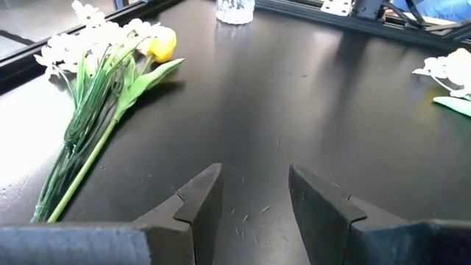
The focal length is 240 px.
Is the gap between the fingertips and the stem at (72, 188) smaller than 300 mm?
Yes.
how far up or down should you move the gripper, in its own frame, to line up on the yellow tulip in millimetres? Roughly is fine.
up by 59
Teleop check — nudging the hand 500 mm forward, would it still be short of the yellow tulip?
No.
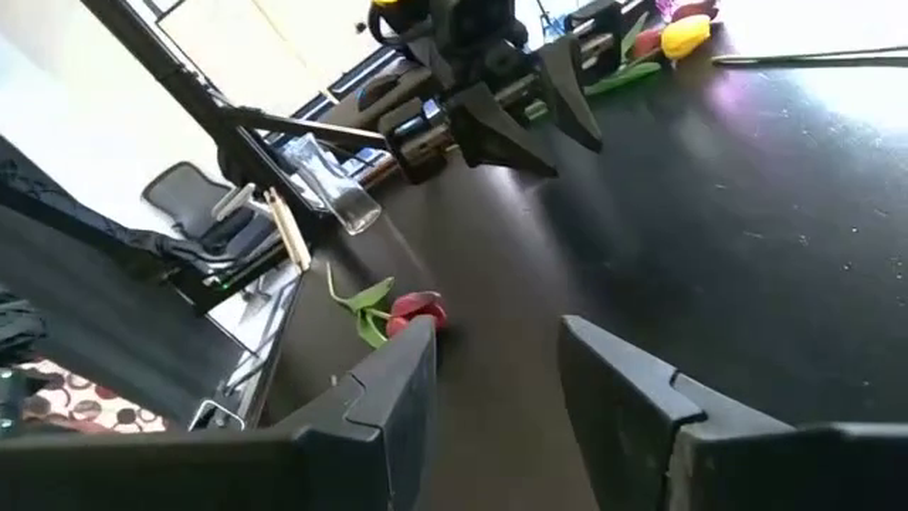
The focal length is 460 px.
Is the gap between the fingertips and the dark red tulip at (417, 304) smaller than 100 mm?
No.
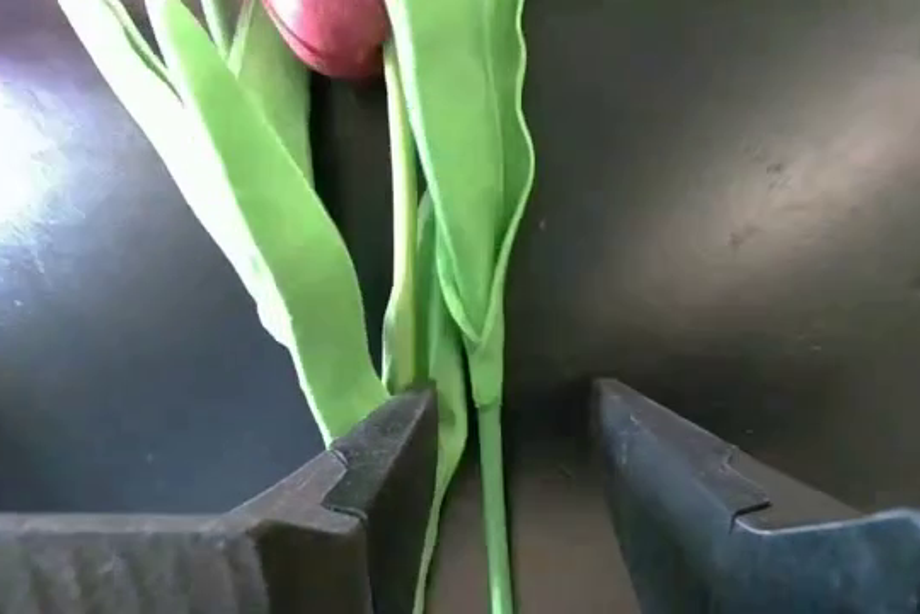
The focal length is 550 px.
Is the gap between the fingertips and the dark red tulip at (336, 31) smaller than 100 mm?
Yes.
